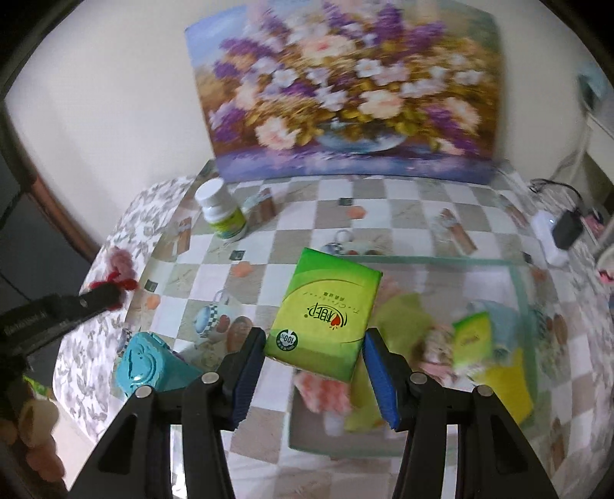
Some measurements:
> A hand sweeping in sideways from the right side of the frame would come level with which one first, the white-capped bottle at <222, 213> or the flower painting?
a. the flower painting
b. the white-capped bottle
a
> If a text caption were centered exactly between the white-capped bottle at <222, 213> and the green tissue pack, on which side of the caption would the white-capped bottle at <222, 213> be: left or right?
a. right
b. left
b
